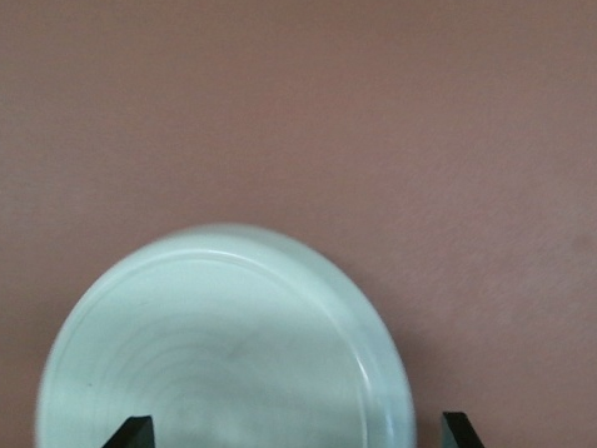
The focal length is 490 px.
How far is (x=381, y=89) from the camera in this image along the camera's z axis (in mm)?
250

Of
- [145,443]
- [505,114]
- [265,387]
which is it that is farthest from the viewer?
[505,114]

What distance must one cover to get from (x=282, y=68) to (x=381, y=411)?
0.584 feet

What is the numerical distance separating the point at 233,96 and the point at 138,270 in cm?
10.3

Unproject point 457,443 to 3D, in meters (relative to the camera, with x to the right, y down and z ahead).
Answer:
(0.042, 0.058, 0.123)

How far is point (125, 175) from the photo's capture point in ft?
0.876

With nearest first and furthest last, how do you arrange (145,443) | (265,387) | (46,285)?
(145,443), (265,387), (46,285)

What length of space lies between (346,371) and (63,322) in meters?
0.155

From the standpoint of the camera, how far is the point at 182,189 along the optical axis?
26.1 centimetres

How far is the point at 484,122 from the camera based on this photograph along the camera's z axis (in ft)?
0.782

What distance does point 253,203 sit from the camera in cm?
25.3

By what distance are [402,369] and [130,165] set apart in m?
0.176

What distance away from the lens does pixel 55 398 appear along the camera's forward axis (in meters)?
0.236

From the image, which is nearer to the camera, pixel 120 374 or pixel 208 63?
pixel 120 374

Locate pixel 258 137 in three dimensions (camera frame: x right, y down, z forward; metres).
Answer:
(-0.021, -0.045, 0.258)

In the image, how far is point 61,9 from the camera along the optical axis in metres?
0.289

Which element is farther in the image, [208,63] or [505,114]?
[208,63]

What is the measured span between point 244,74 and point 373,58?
6.9 centimetres

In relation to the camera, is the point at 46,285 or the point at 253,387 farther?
the point at 46,285

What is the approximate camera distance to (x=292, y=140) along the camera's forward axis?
254mm

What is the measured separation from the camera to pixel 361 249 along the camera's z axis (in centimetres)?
24.0

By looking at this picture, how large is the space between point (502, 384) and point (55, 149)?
26.3cm

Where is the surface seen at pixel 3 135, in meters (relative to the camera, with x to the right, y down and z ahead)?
(-0.165, -0.049, 0.283)
